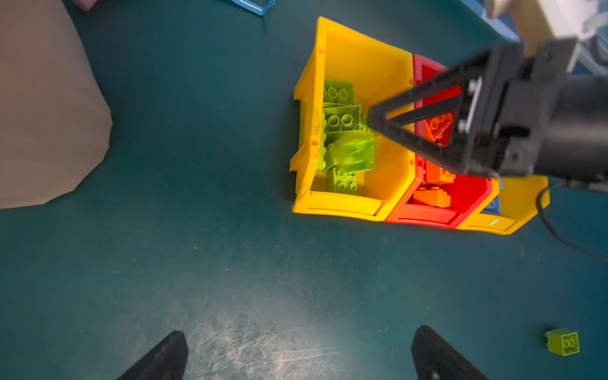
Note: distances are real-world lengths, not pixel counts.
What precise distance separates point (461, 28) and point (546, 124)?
445mm

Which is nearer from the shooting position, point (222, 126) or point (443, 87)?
point (443, 87)

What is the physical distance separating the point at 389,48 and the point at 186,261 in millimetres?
308

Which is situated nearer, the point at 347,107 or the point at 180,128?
the point at 180,128

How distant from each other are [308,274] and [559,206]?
1.820ft

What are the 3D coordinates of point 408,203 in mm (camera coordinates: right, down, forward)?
(128, 17, 278)

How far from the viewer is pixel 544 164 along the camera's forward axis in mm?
124

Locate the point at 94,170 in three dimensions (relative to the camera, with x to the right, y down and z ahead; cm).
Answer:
(-20.4, -1.8, 21.2)

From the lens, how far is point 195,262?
8.97 inches

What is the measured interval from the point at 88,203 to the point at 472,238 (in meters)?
0.511

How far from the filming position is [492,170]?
0.436 ft

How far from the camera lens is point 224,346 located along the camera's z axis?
223 millimetres

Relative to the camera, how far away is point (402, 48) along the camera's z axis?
386 millimetres

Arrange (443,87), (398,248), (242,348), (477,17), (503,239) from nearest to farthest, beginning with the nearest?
1. (443,87)
2. (242,348)
3. (398,248)
4. (503,239)
5. (477,17)

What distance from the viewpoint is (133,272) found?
208mm

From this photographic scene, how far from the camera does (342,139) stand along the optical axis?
26.3 centimetres

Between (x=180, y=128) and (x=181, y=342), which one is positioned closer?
(x=181, y=342)

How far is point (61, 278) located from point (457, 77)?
1.110 ft

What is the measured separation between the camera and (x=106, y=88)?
228 mm

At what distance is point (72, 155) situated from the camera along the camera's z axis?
0.178m

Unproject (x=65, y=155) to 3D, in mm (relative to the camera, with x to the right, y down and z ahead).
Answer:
(-187, -26, 172)

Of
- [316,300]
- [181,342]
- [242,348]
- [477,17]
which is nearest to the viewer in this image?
[181,342]

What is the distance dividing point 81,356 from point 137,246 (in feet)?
0.322
